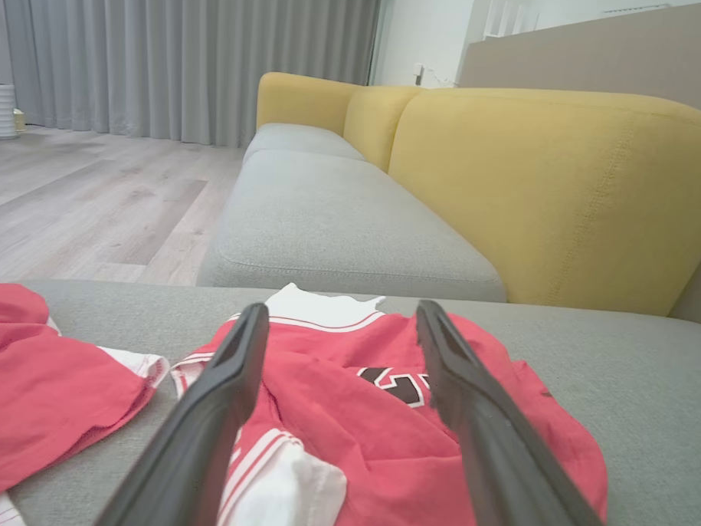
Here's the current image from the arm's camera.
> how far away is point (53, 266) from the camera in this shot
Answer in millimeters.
1110 millimeters
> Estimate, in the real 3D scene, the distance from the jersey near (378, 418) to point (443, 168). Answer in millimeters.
999 millimeters
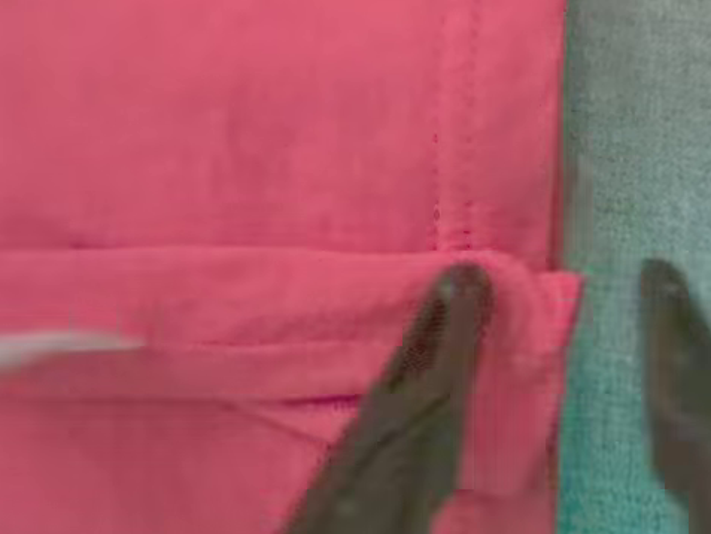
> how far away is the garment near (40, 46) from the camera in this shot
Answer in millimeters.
135 millimeters
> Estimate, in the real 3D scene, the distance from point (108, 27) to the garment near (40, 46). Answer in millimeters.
12 millimeters
